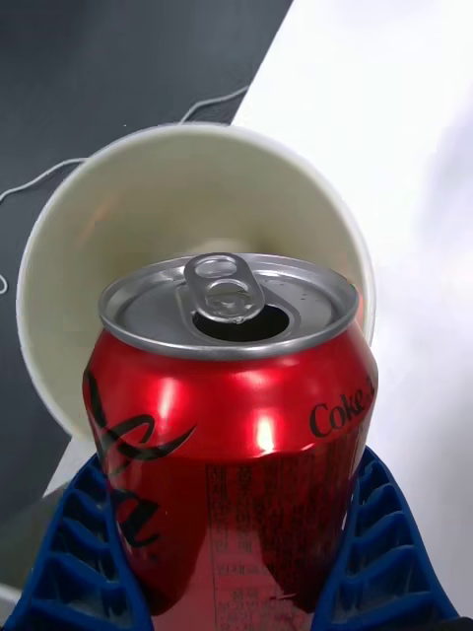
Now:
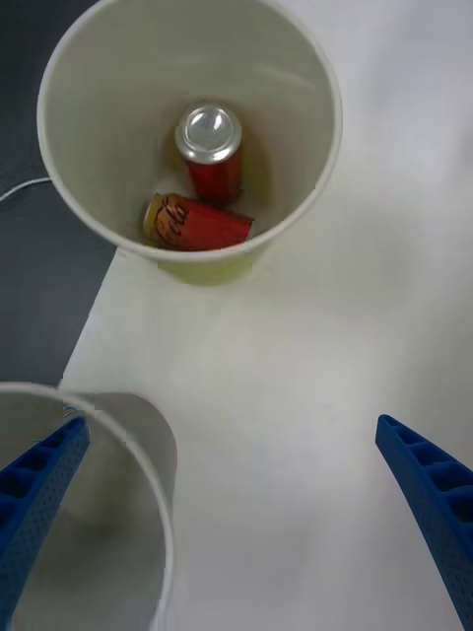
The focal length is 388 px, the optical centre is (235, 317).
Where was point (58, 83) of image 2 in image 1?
[43, 257]
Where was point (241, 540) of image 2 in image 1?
out of view
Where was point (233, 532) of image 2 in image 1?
out of view
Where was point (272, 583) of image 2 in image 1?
out of view
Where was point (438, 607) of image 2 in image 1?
out of view
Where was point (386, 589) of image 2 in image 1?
out of view
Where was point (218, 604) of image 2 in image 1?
out of view
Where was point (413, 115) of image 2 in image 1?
out of view
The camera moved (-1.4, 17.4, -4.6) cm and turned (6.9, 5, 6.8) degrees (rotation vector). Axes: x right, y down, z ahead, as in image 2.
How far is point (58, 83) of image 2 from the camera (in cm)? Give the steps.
Same point in image 1: (43, 257)
Lens distortion: small
With the camera's turn undone = (43, 257) rotated by (-6.9, -5, -6.8) degrees = (-3, 328)
Parallax in y = 328 - 83 = 245 px
Pixels from centre = 328 - 317 = 11 px
Depth = (focal length · move down - pixels from centre · move ahead) / parallax = (388 · 17.4 - 11 · (-4.6)) / 245 = (6751.2 - (-50.6)) / 245 = 6801.8 / 245 = 27.8 cm
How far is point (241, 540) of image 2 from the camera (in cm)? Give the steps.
Same point in image 1: out of view, so can't triangulate
Depth ≈ 44.6 cm
